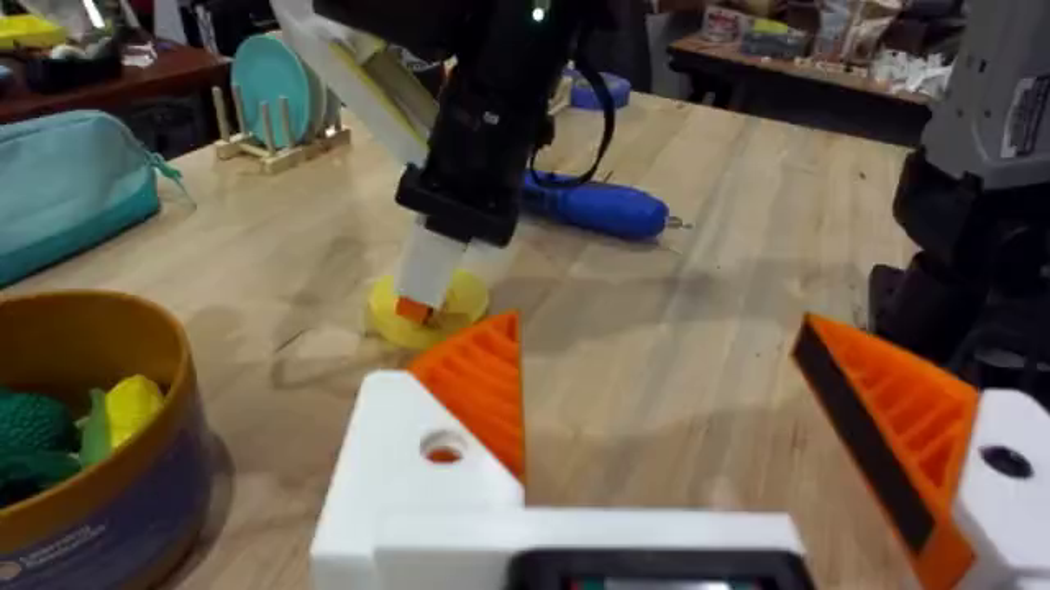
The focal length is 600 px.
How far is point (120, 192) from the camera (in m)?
0.517
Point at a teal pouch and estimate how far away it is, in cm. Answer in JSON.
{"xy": [77, 166], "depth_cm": 48.6}
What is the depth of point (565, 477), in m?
0.342
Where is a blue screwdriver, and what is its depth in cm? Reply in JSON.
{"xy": [614, 210], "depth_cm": 54.9}
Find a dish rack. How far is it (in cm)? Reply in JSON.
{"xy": [238, 145], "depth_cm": 66.6}
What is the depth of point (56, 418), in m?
0.284
